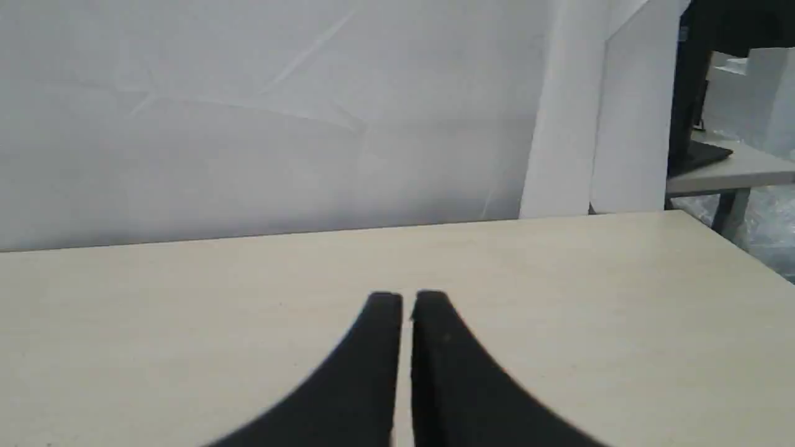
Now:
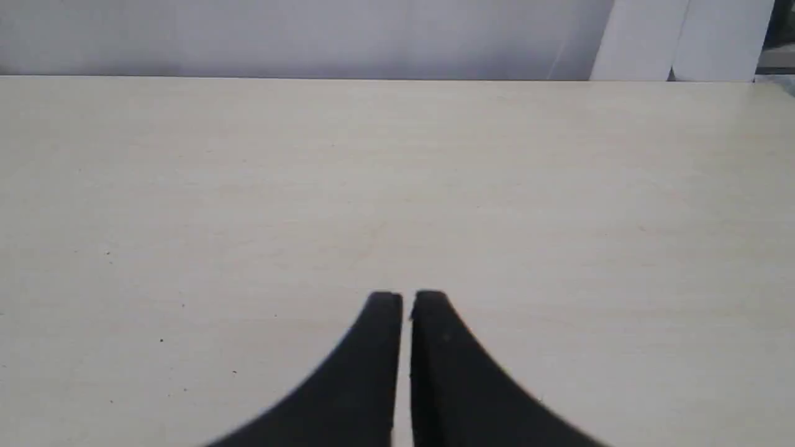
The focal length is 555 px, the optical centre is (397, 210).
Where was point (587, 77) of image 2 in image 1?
[517, 216]
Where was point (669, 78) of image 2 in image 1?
[590, 212]
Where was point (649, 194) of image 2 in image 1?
[582, 328]
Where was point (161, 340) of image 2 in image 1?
out of view
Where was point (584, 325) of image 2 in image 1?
out of view
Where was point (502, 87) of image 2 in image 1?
[441, 230]
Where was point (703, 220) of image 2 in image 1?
[632, 351]
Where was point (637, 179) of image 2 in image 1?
[570, 314]
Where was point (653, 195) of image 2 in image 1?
[585, 330]
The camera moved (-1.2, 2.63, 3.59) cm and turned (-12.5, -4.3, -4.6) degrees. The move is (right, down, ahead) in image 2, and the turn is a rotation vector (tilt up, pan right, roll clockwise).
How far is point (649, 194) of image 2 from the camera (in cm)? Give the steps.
In image 1: (582, 328)
Lens distortion: small
With the camera's turn undone = (582, 328) rotated by (12.5, 4.3, 4.6) degrees = (619, 223)
Shift in x = 619 - 649 = -30 px
Pixels from centre = 619 - 397 = 222 px
Depth = (focal length * move right - pixels from centre * move ahead) / shift = (555 * (-1.2) - 222 * 3.59) / (-30) = (-666 - 796.98) / (-30) = -1462.98 / (-30) = 48.8 cm
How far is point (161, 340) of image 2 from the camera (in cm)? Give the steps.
In image 1: out of view, so can't triangulate
Depth by eye: about 33.4 cm
